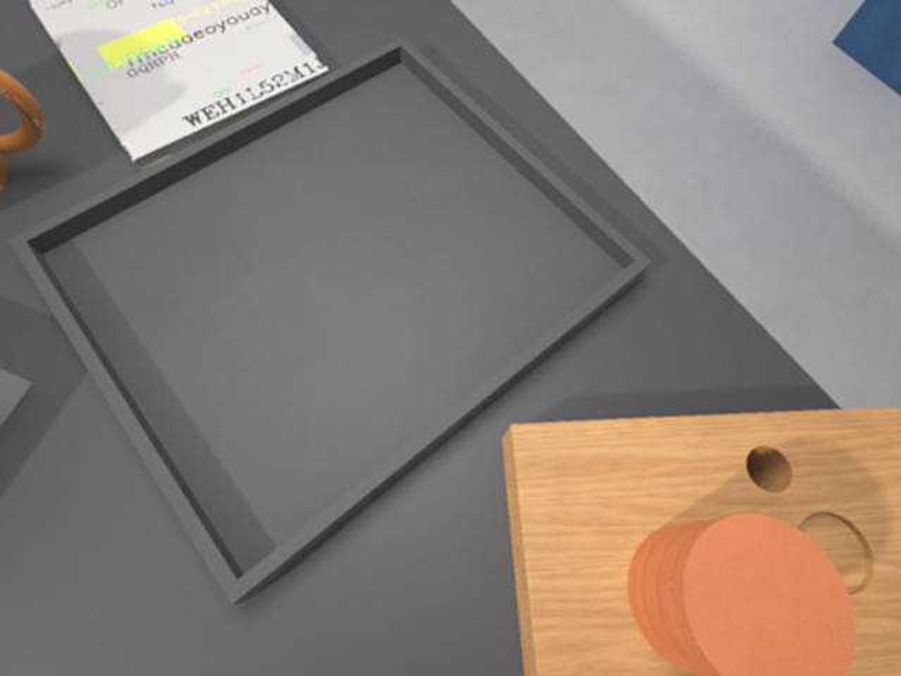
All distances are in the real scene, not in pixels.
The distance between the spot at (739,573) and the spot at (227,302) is 25.9 cm.
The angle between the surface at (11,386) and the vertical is 0°.
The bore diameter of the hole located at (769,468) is 2.0 cm.
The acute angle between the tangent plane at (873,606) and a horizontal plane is 0°.
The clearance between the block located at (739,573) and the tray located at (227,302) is 1.9 cm.
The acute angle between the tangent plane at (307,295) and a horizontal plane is 0°.
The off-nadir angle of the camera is 23°.
